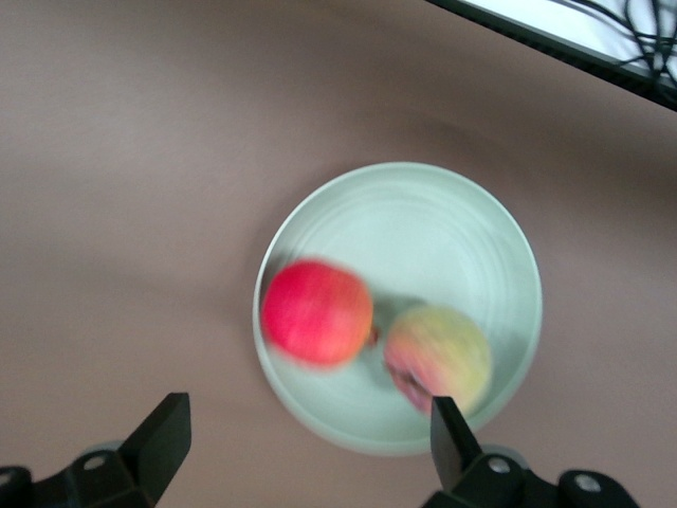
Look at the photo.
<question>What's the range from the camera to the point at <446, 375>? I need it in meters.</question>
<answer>Looks like 0.281 m.</answer>
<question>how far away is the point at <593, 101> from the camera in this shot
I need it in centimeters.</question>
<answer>34.8 cm.</answer>
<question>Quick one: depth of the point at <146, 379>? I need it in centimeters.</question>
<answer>Maybe 33.4 cm.</answer>
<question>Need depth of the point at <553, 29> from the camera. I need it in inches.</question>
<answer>Approximately 13.5 in.</answer>
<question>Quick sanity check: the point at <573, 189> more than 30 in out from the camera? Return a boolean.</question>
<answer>false</answer>
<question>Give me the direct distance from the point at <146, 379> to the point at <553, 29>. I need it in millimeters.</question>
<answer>My estimate is 450 mm.</answer>
